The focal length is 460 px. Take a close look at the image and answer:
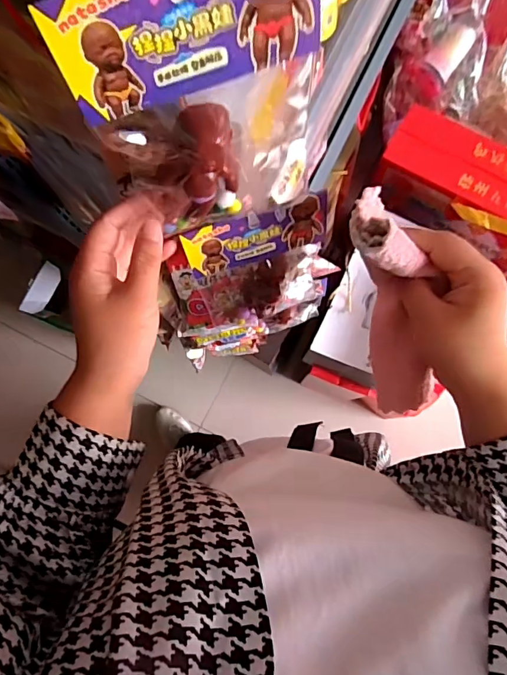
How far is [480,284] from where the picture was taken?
0.34m

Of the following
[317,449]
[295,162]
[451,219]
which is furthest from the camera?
[451,219]

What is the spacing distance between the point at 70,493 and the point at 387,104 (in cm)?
132.4

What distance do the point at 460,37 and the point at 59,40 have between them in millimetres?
1328

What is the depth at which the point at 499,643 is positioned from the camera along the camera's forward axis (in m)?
0.20

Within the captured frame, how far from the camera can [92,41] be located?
0.691 feet

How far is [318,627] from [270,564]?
36mm

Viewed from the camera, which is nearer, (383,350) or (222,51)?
(222,51)

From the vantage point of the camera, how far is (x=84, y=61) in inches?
8.53

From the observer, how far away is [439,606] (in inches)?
8.30

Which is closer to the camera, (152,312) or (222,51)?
(222,51)

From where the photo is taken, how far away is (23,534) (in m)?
0.28

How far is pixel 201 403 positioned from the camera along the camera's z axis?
4.678 ft

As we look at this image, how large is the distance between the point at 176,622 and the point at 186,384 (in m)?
1.24

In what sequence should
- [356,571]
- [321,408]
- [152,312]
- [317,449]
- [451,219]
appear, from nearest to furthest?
1. [356,571]
2. [152,312]
3. [317,449]
4. [451,219]
5. [321,408]

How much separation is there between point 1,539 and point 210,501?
0.14m

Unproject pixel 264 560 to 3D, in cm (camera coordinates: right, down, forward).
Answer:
(0.5, 11.5, 22.4)

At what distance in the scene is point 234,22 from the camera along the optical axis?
0.731ft

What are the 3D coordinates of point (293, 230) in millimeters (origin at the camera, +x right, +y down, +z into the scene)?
(33, -88, 405)

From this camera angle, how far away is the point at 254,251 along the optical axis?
412 mm

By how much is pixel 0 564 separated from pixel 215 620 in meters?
0.17

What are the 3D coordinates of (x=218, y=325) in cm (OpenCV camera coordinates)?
(-4.1, -1.0, 52.1)

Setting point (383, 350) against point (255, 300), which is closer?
point (383, 350)
